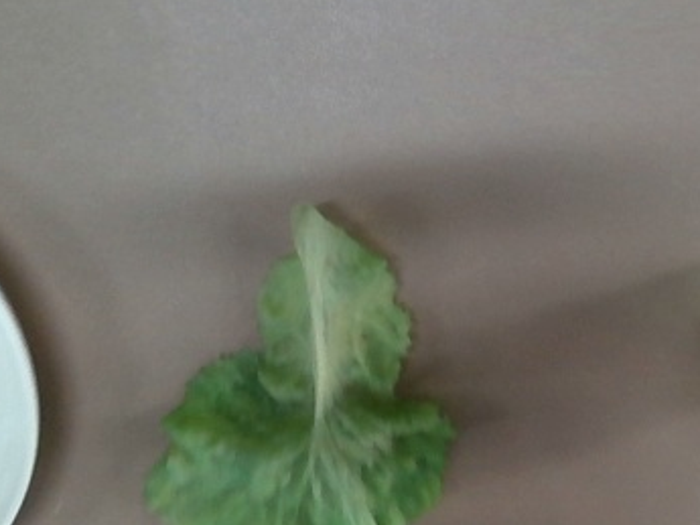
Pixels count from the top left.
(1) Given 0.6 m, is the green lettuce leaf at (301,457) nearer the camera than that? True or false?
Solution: True.
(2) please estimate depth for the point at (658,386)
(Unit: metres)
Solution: It's roughly 0.32 m from the lens.
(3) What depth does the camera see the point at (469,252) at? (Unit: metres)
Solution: Roughly 0.31 m from the viewpoint.
